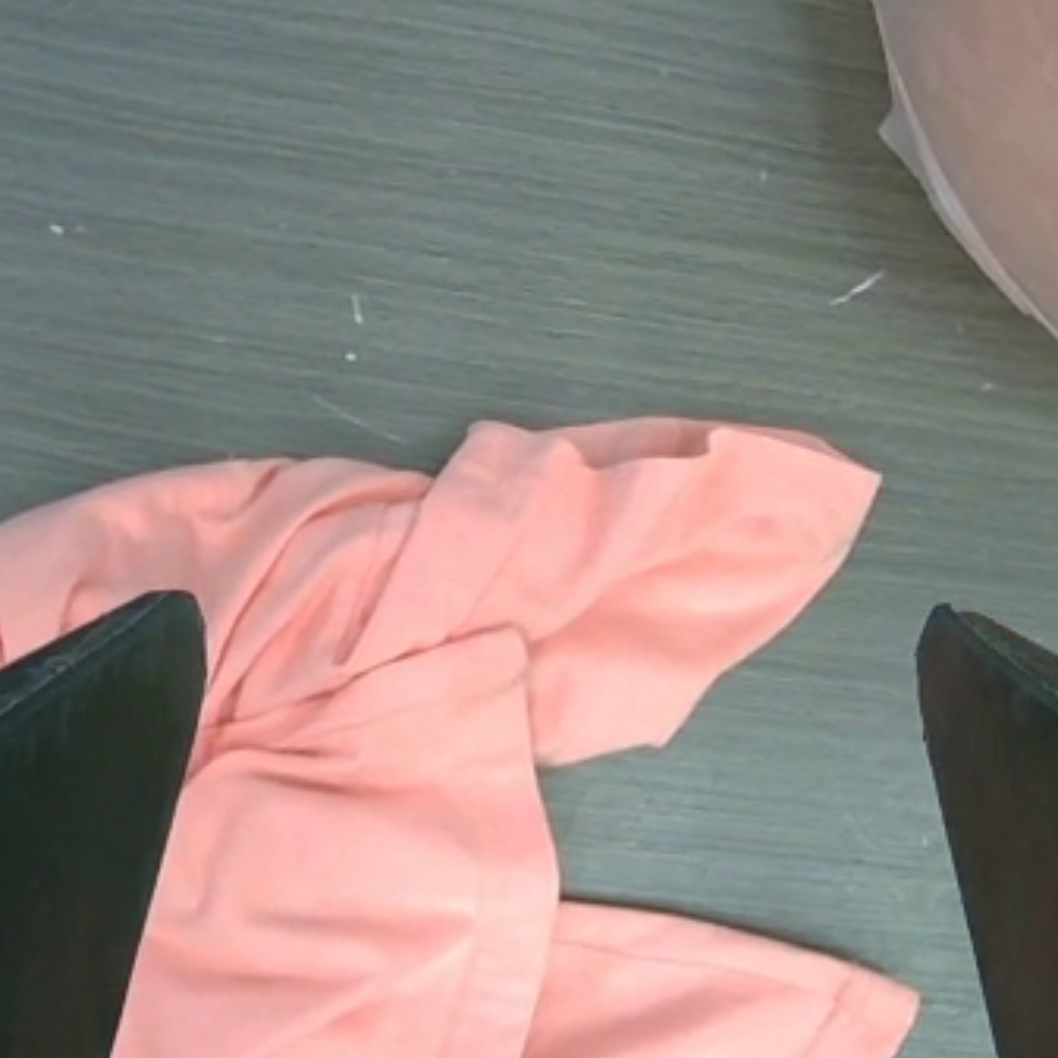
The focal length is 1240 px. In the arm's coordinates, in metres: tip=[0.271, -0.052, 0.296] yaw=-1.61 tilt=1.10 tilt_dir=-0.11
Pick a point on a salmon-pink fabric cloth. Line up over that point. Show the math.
Salmon-pink fabric cloth: at (375, 1028)
Going straight down, the gripper lands at: (456, 697)
Gap right in the picture: about -0.021 m
Gap up in the picture: about -0.098 m
Picture right, in the arm's axes = (cos(yaw), sin(yaw)) = (cos(-1.61), sin(-1.61)) = (-0.039, -0.999)
Picture up, in the arm's axes = (-sin(yaw), cos(yaw)) = (0.999, -0.039)
Move = gap right * picture right + gap up * picture up = -0.021 * (-0.039, -0.999) + (-0.098) * (0.999, -0.039) = (-0.097, 0.025) m
Goal = tip + move = (0.271, -0.052) + (-0.097, 0.025) = (0.174, -0.027) m
Length of the move = sqrt((-0.097)^2 + 0.025^2) = 0.100 m
Lined up to begin with (within 0.02 m)? 0.100 >= 0.02, so no
